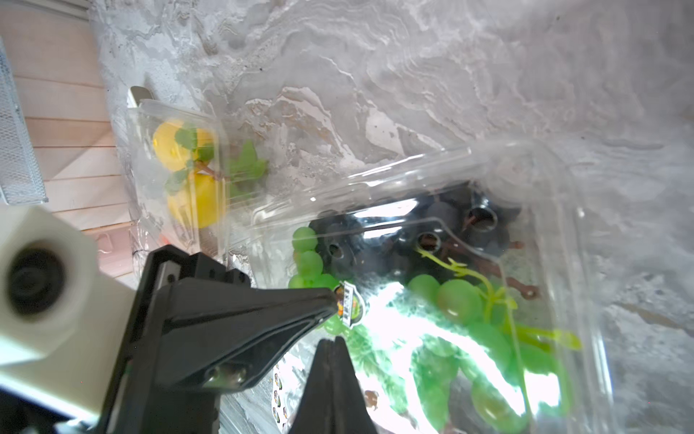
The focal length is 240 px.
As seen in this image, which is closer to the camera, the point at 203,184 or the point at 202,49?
the point at 203,184

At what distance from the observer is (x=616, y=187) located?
4.17 inches

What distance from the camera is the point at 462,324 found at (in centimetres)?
10.8

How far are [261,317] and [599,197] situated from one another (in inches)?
6.35

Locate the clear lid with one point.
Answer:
(413, 187)

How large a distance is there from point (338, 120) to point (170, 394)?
0.176 m

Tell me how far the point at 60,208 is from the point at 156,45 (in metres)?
0.468

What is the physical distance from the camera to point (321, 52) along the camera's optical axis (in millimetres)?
183

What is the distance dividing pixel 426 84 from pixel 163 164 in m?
0.261

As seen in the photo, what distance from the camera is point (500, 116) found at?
0.126 meters

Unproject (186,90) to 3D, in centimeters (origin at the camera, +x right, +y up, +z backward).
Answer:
(-19.2, 15.1, -31.8)

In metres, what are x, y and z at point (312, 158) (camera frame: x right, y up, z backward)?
(-0.018, 0.045, -0.211)

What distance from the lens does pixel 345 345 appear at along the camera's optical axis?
0.284 feet

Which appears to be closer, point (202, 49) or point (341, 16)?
point (341, 16)

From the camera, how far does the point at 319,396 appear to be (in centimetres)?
6.7

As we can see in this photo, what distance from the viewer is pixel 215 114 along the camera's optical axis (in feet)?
0.944

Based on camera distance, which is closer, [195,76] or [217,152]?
[217,152]

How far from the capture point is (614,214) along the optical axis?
108 millimetres
